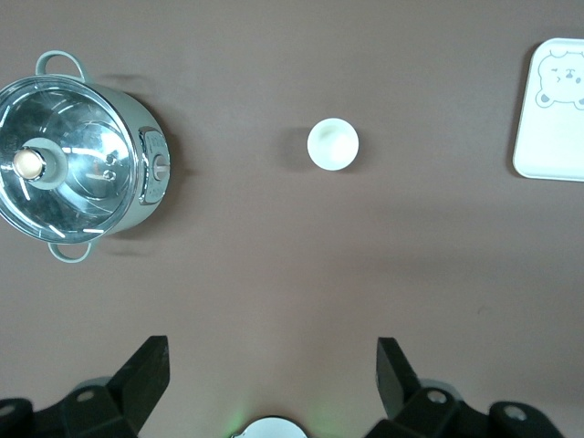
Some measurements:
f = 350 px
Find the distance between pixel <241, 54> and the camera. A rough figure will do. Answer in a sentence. Seen from the camera, pixel <241, 54> lies at a depth of 60cm.
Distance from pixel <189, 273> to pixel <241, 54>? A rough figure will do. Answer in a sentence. Taking depth into account, pixel <241, 54> and pixel <189, 273> are 41cm apart.
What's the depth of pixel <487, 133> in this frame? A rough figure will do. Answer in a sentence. The distance from the camera to pixel <487, 133> is 60cm.
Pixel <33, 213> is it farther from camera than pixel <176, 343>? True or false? false
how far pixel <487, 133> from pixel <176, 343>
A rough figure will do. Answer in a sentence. The distance of pixel <487, 133> from pixel <176, 343> is about 70cm.
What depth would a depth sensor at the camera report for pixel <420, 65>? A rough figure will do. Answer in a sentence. Along the camera's viewing axis, pixel <420, 65> is 59cm out.
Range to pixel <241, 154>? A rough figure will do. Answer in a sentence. The camera's distance to pixel <241, 154> comes out to 63cm.
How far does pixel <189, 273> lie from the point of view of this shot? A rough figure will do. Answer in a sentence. The camera sees pixel <189, 273> at a depth of 67cm.
